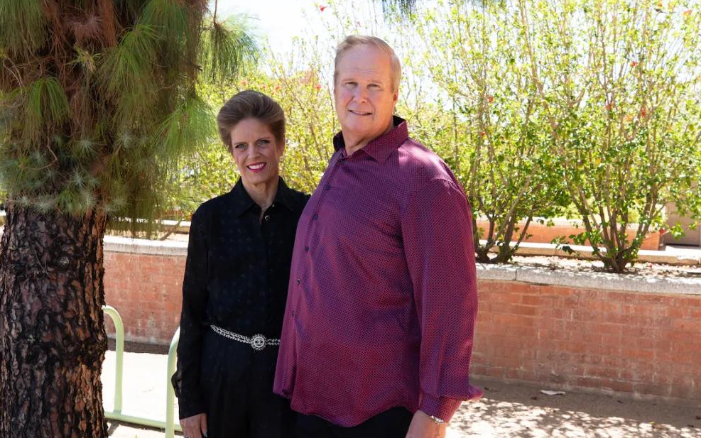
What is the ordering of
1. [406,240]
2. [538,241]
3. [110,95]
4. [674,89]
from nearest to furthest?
[406,240] < [110,95] < [674,89] < [538,241]

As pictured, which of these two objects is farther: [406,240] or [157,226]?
[157,226]

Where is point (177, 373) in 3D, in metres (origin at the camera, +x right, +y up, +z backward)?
(-0.61, -0.55, -2.63)

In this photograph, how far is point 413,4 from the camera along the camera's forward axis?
13.3ft

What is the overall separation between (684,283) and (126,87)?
4.60 meters

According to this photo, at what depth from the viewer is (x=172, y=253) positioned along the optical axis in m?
7.07

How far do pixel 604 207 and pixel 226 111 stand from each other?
5.92 m

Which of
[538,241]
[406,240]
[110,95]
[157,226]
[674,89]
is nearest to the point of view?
[406,240]

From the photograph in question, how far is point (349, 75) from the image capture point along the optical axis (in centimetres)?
220

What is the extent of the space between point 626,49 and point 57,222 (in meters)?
5.55

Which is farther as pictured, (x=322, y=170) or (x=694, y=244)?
(x=694, y=244)

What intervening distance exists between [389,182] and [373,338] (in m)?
0.45

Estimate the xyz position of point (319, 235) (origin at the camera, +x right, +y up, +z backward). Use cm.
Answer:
(-9, -5, -221)

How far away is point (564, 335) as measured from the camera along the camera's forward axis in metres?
6.09

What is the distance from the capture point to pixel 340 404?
7.12 feet

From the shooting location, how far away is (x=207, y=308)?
8.81ft

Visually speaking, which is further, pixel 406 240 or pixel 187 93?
pixel 187 93

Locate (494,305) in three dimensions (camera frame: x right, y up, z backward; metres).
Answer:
(1.21, -0.73, -6.28)

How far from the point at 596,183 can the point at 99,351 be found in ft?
16.9

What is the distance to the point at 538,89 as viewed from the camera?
23.1 feet

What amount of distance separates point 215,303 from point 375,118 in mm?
905

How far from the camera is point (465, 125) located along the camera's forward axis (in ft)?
24.0

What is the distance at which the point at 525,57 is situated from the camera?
716cm
